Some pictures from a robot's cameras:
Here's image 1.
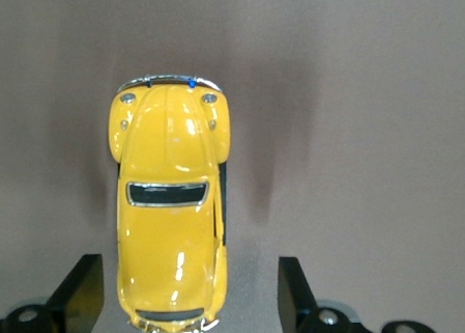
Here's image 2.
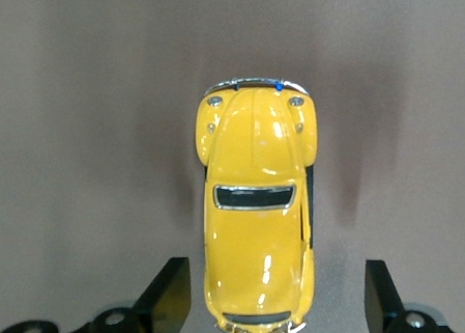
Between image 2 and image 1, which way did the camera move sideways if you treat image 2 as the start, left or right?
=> right
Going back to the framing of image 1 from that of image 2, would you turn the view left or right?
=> right
